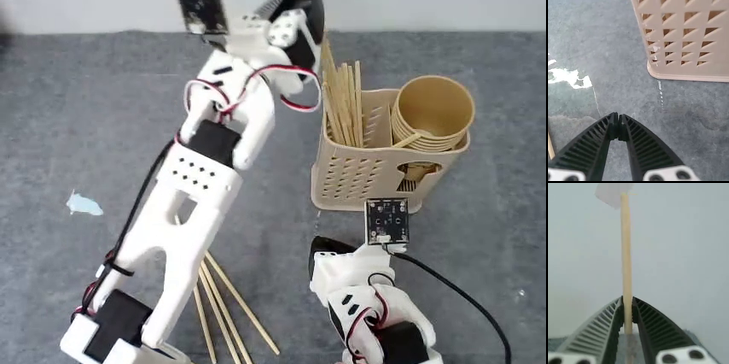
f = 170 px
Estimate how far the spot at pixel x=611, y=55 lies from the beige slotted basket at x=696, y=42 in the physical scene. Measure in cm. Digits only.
13.1

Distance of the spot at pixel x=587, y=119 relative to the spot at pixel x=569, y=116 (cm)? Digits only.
2.7

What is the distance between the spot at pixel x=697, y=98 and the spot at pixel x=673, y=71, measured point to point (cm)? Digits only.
4.0

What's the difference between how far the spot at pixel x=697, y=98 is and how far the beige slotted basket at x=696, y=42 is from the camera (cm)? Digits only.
5.2

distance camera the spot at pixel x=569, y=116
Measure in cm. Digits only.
21.6

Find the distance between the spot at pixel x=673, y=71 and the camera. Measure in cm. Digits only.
19.2

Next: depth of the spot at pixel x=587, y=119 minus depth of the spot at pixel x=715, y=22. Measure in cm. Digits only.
9.1

